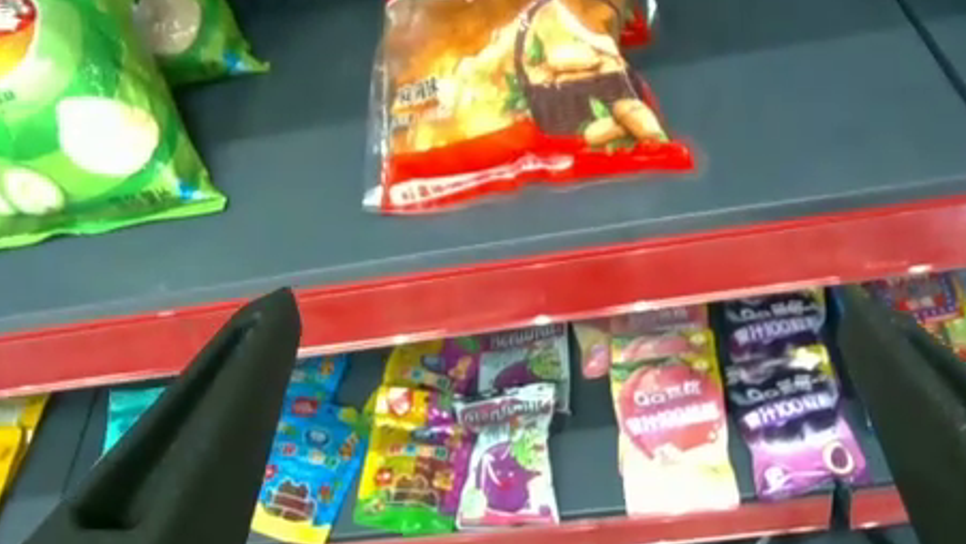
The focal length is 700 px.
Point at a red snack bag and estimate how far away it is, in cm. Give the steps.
Pixel: (510, 97)
Edge pixels: (373, 82), (643, 82)
Apparent span = 643 - 373 = 270 px
Real span ~ 15.3 cm
Distance from the camera = focal length * real span / apparent span = 700 * 15.3 / 270 = 39.7 cm
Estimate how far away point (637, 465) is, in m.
0.722
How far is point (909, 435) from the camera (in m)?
0.104
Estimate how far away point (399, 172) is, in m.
0.399
